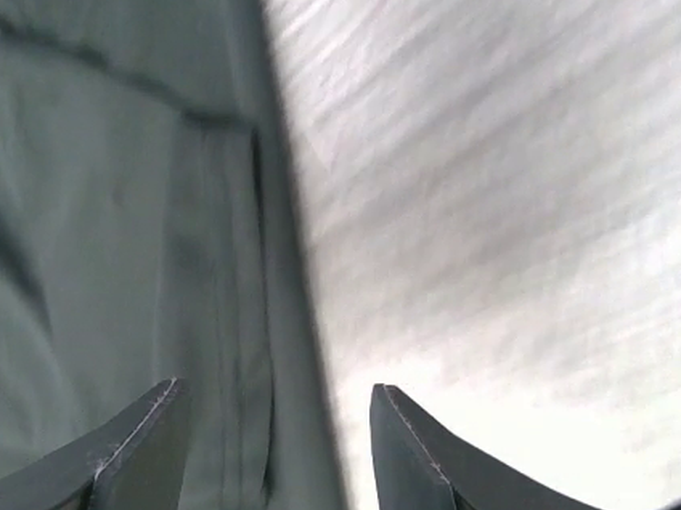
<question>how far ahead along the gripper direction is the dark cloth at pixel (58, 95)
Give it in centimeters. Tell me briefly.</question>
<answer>Close to 12.0 cm.</answer>
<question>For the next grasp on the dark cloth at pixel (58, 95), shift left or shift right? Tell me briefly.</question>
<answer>Easy: left.</answer>
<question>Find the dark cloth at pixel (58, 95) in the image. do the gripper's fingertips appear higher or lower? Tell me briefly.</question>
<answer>The gripper's fingertips are lower in the image.</answer>
